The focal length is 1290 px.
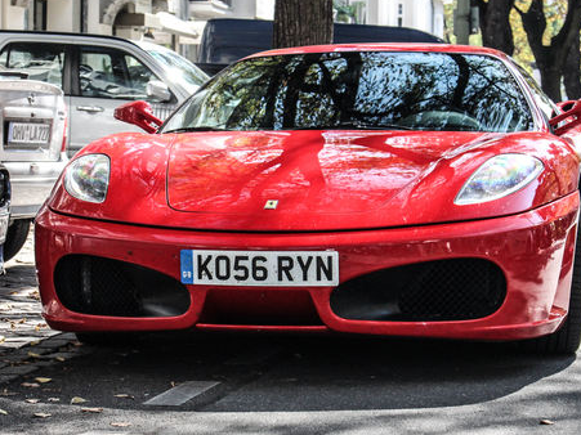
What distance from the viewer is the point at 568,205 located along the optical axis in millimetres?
5088

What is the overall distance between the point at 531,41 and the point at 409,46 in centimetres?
2177

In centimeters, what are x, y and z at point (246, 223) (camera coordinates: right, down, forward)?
(-16, 2, 481)

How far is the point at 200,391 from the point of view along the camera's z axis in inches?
190

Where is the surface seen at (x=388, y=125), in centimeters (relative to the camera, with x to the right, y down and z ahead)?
(43, -41, 568)

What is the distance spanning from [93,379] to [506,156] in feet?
6.09

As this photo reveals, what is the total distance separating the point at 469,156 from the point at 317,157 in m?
0.61

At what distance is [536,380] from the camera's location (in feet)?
16.4

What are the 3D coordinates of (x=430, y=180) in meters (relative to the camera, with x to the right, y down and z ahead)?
(0.54, -0.14, 4.90)

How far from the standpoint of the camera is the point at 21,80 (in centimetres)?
838

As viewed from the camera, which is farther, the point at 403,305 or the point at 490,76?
the point at 490,76

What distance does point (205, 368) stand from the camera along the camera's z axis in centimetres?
528

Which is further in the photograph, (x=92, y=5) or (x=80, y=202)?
(x=92, y=5)

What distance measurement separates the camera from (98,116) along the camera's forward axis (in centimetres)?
1300

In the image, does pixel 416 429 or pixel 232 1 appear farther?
pixel 232 1

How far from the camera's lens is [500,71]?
616cm

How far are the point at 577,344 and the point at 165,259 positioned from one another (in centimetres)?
188

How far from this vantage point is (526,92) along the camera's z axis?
19.7 feet

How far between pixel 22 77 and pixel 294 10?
2.65 metres

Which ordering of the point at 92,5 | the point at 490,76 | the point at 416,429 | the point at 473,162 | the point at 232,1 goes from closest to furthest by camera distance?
1. the point at 416,429
2. the point at 473,162
3. the point at 490,76
4. the point at 92,5
5. the point at 232,1

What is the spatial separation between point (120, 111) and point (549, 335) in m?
2.38

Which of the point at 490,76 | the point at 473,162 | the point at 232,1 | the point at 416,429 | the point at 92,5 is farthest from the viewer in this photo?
the point at 232,1

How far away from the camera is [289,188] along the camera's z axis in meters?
4.96
